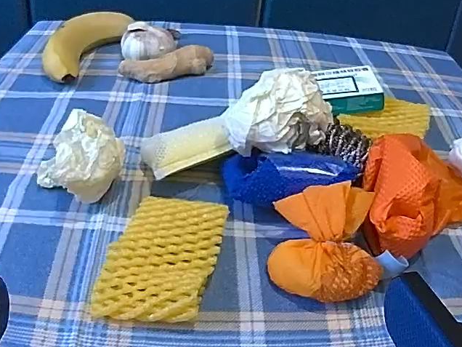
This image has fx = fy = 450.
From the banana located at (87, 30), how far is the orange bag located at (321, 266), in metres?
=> roughly 0.348 metres
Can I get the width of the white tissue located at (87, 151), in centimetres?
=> It measures about 4.4 centimetres.
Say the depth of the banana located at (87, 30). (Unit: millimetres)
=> Roughly 455 millimetres.
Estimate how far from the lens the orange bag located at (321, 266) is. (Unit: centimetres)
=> Estimated at 22.5 centimetres.
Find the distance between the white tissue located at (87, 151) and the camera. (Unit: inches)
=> Approximately 10.4 inches.
